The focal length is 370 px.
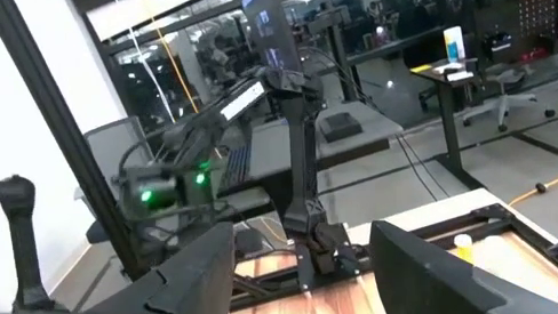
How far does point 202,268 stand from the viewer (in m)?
0.07

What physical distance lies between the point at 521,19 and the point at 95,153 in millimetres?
2868

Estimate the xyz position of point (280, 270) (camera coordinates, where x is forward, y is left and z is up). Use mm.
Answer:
(804, -3, -249)

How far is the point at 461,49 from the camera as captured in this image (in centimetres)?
256.3

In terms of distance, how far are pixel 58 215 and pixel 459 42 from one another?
3.32 metres

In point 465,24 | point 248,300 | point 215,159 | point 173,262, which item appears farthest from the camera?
point 465,24

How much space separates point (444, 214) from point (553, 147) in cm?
242.9

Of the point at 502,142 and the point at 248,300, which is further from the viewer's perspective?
the point at 502,142

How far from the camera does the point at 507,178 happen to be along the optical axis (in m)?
2.49

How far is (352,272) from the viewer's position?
72.7 centimetres

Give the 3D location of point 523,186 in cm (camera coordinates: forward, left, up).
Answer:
(233.4, -153.5, -18.8)

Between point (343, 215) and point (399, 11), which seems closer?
point (343, 215)

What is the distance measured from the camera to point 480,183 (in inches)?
99.62

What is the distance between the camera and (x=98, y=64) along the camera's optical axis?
3.43m

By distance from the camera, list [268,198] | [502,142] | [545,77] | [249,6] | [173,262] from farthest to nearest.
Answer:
[545,77] → [502,142] → [249,6] → [268,198] → [173,262]

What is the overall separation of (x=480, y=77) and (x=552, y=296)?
1.96 m

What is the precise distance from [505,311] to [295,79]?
63.5 cm

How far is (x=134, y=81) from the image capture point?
3536mm

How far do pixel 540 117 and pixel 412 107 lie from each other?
108.1cm

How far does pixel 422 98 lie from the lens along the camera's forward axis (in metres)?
3.77

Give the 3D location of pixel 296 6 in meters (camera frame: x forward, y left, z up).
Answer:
(3.548, -0.165, 1.421)

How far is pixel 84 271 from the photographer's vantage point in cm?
318.2

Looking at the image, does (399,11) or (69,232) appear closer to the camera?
(69,232)
